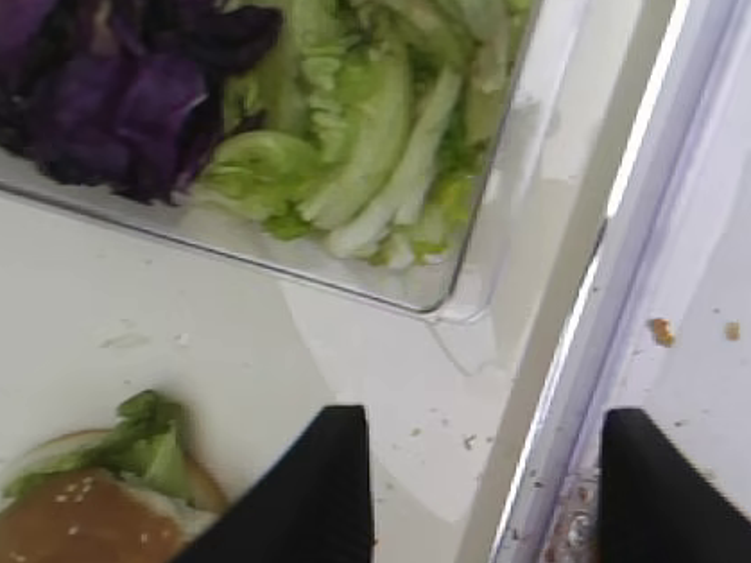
The side offset from the fingertips to the long cream-white metal-rimmed tray near 45,316 works out to 0.154 metres left.
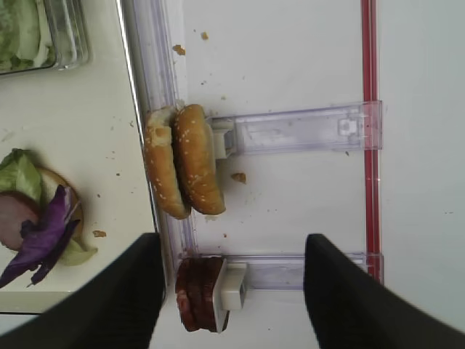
The side offset from the fingertips to the red strip near 373,223 works out to 0.119 metres right.
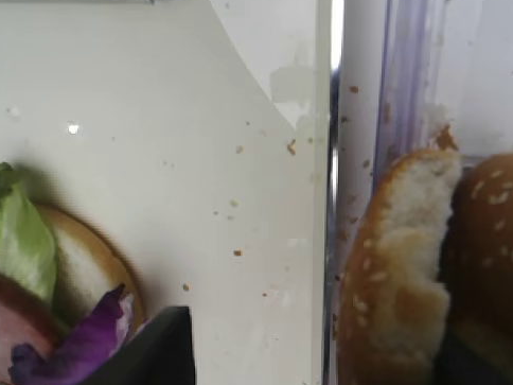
The side offset from the fingertips to the long cream-white metal-rimmed tray near 170,128 works out to 0.045 metres left.
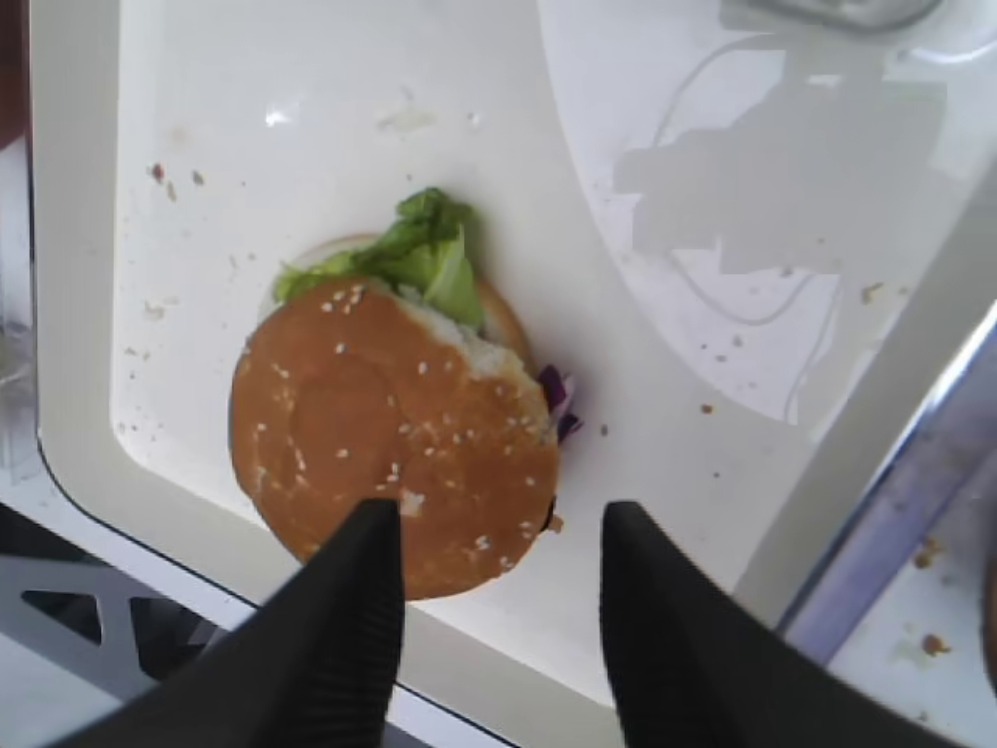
The side offset from the fingertips to the long cream-white metal-rimmed tray near 714,234 works out to 0.053 metres right.
